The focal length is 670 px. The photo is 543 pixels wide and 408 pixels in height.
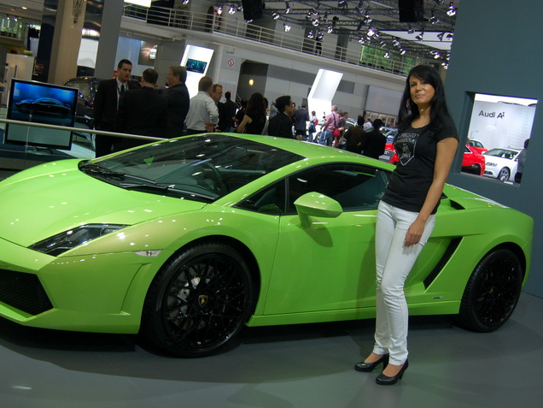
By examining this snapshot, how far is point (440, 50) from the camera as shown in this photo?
3299cm

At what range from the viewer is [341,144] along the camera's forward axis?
66.5 feet

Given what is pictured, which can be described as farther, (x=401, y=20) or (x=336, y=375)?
(x=401, y=20)

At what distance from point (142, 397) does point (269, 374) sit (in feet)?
2.52

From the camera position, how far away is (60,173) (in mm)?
3912

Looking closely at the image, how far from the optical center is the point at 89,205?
325cm

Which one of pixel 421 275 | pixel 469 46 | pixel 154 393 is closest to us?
pixel 154 393

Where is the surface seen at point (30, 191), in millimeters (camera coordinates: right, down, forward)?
(-1290, -69, 3559)

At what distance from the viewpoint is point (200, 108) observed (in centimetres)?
793

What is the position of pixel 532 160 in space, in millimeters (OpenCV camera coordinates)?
(2441, -408, 6304)

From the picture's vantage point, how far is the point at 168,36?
95.6 feet

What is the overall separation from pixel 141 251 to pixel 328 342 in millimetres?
1542

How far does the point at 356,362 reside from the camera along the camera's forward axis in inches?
151

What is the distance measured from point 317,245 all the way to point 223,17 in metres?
28.3

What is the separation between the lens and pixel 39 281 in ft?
9.52

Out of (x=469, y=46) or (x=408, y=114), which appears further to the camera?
(x=469, y=46)

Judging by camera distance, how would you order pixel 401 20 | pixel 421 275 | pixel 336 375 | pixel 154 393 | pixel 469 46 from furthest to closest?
pixel 401 20 > pixel 469 46 > pixel 421 275 > pixel 336 375 > pixel 154 393

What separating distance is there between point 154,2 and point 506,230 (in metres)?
32.1

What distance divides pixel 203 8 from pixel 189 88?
7678 millimetres

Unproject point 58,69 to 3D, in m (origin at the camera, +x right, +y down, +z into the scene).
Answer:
(-5.08, -3.20, 15.87)

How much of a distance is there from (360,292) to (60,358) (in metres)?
1.73

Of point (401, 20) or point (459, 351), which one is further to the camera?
point (401, 20)

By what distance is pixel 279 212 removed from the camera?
3.58 meters
